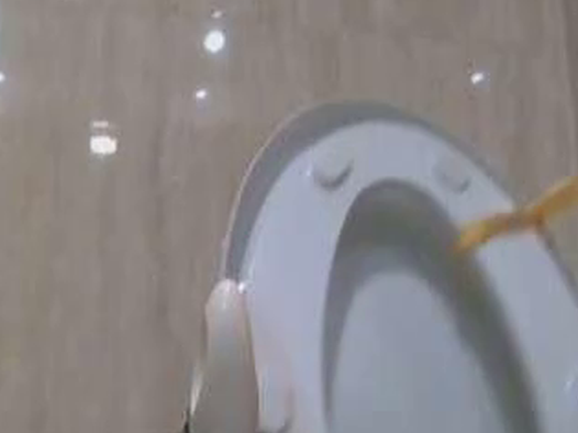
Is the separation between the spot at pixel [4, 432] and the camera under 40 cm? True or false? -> false
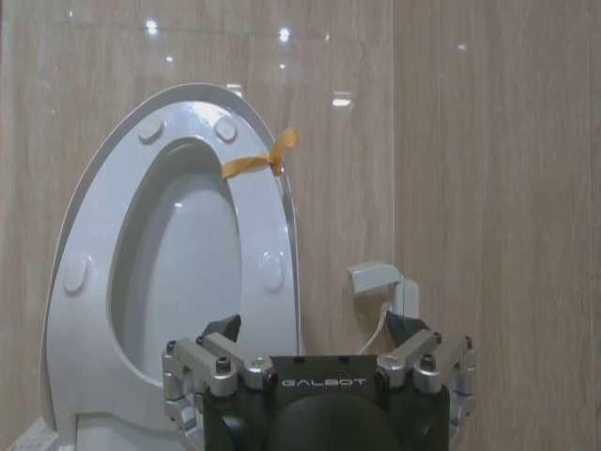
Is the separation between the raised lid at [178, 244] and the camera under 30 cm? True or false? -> false
